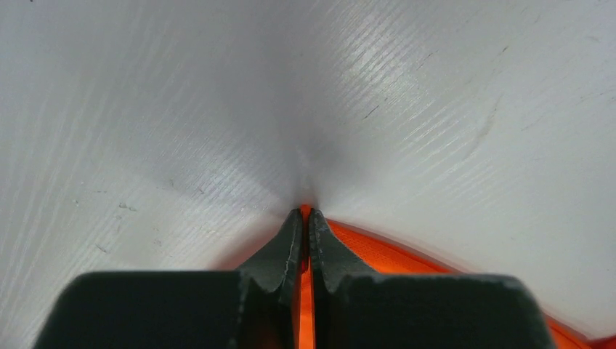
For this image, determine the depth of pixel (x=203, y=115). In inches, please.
Around 4.4 inches.
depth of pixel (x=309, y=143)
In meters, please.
It's roughly 0.123 meters from the lens.
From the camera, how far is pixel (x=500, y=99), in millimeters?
Looks like 115 millimeters.
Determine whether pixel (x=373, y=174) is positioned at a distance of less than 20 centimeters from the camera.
yes
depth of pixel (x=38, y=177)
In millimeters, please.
I'd say 128 millimeters.
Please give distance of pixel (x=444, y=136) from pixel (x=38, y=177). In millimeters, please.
About 164 millimeters apart.
